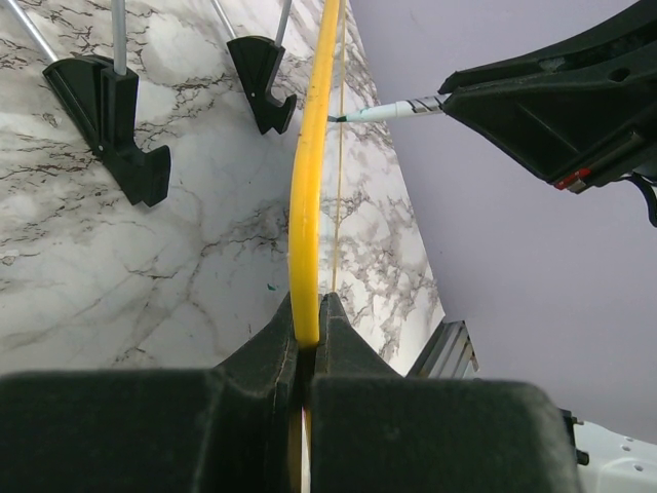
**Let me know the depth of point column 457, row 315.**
Roughly 26.7 inches.

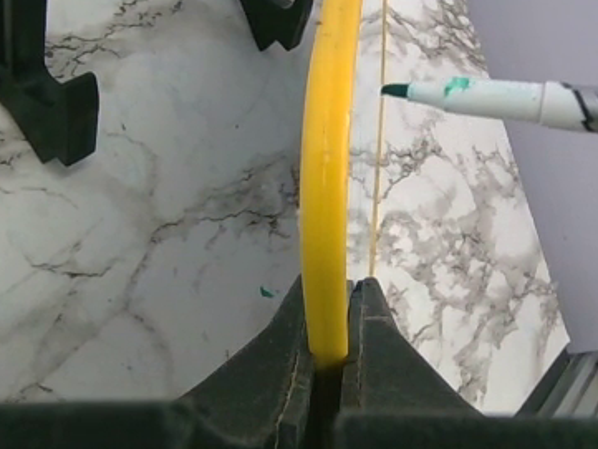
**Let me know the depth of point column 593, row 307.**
Roughly 24.8 inches.

